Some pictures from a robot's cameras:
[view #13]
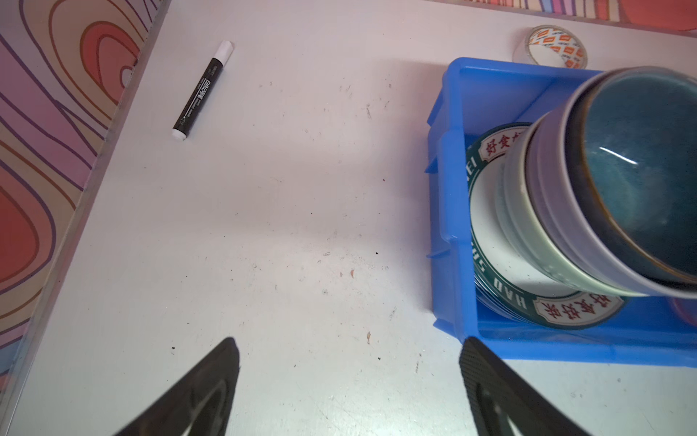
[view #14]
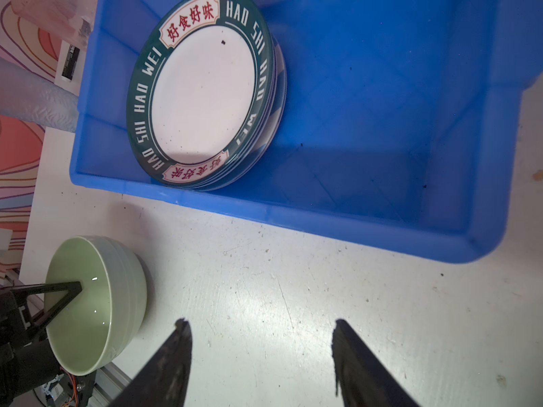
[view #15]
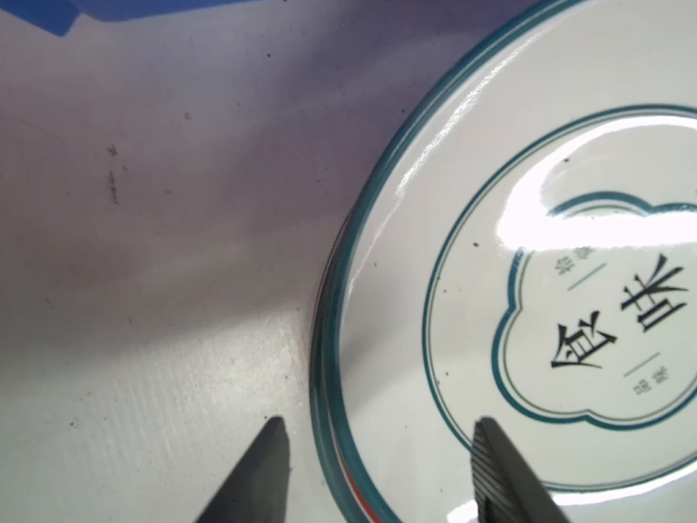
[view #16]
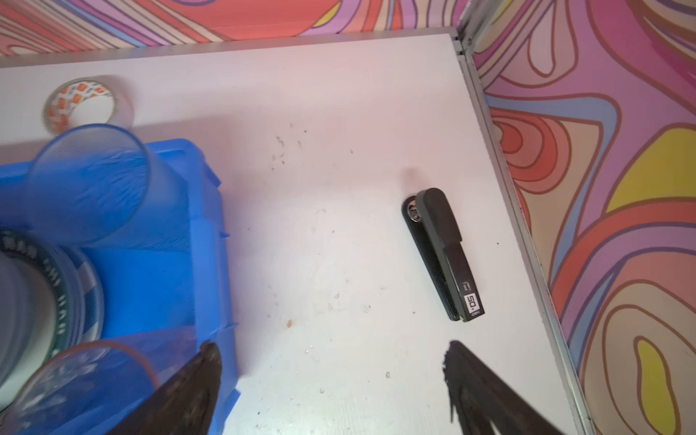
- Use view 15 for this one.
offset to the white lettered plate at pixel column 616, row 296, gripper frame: 7.8 centimeters to the right, 0.4 centimeters up and 4.6 centimeters forward
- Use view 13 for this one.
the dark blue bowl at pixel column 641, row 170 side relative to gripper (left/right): right
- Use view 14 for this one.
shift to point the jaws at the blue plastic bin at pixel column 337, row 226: 4.2 centimeters to the right and 2.2 centimeters up
